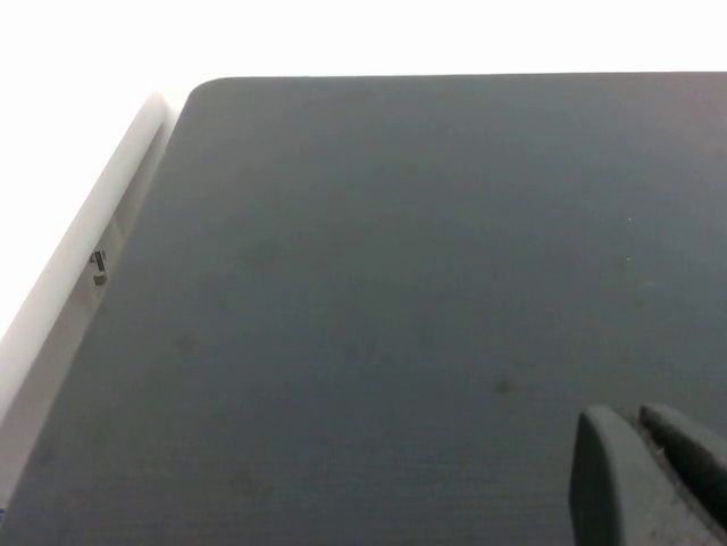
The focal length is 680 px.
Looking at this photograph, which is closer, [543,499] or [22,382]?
[543,499]

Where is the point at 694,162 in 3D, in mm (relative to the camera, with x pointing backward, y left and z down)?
(-452, -219, -79)

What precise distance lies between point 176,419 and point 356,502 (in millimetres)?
90

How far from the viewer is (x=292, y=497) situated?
0.896 feet

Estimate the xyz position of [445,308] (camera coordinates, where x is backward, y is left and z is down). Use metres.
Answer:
(-0.352, -0.045, 0.014)

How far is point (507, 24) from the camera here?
22.44 inches

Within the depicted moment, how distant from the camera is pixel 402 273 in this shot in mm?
375

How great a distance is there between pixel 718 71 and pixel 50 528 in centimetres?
58.6

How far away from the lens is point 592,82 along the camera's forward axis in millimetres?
549

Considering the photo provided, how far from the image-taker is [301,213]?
1.386ft

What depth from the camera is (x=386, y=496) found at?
0.272 meters

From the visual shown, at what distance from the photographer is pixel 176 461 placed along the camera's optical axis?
288 mm

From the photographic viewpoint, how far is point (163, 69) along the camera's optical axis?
0.598 m

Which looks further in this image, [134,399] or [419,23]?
[419,23]

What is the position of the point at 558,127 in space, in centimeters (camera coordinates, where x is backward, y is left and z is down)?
(-49.4, -14.3, -11.1)

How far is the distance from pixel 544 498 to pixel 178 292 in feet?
0.694

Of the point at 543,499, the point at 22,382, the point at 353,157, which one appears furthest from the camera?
the point at 353,157

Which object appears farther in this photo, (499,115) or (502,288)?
(499,115)

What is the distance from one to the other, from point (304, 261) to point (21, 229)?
18.2 cm

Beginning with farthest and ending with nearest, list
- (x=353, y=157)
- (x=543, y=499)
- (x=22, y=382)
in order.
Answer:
(x=353, y=157), (x=22, y=382), (x=543, y=499)

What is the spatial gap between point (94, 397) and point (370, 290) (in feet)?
0.474

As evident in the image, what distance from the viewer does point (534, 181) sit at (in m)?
0.441

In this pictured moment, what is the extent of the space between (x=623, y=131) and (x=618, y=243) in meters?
0.136
